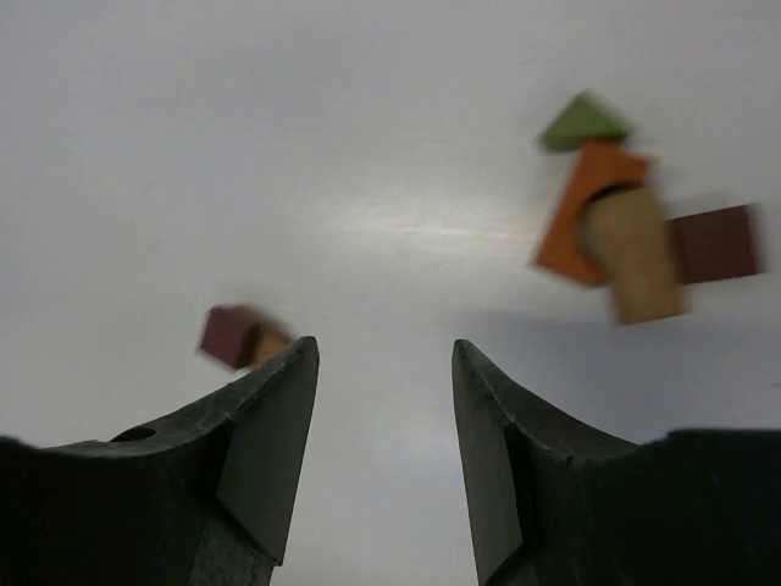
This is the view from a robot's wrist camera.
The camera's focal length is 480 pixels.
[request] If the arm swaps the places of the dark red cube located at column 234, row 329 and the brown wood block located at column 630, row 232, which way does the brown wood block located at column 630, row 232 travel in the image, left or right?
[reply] left
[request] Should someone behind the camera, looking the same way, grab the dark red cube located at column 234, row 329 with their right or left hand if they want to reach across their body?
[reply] right
